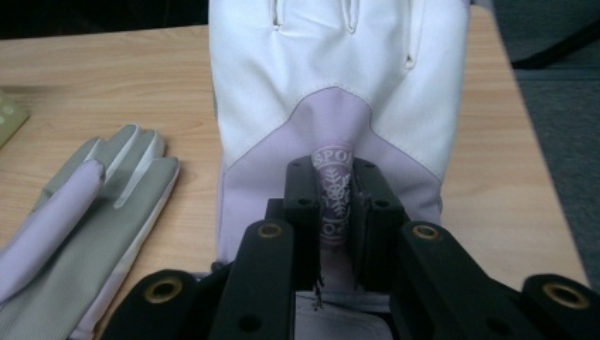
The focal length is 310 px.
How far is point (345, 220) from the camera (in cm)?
9.3
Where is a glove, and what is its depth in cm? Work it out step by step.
Position in the image: (67, 257)
Edges: (34, 210), (131, 264)
Size in the image = sqrt((131 - 34)^2 + (264 - 210)^2) = 111 px
Physical size: about 7.5 cm
Distance = focal length * physical size / size in the image = 310 * 7.5 / 111 = 20.9 cm
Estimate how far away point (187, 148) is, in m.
0.295
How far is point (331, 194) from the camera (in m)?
0.094
